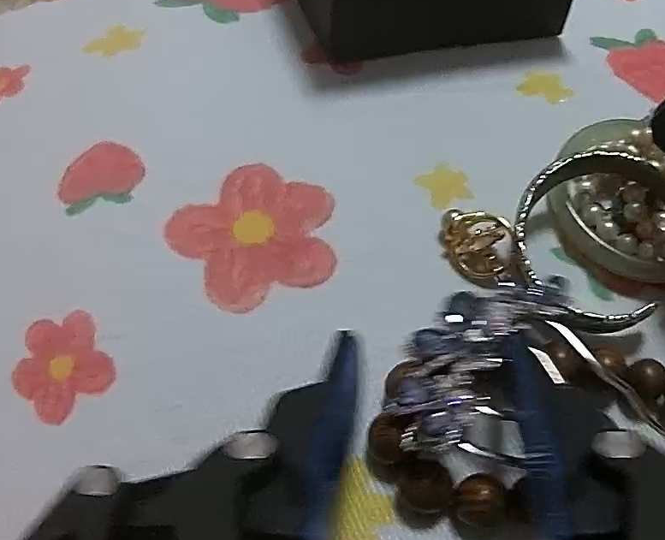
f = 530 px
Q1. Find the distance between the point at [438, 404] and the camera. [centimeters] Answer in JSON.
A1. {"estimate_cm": 12.1}

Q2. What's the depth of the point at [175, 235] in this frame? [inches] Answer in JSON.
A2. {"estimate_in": 6.6}

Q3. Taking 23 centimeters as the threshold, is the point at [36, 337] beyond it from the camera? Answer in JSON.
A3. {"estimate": false}

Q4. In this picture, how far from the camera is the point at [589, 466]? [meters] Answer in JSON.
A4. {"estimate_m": 0.073}

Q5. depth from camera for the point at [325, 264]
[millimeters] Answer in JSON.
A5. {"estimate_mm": 162}

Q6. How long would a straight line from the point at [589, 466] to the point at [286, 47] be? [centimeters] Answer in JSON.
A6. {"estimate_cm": 21.4}

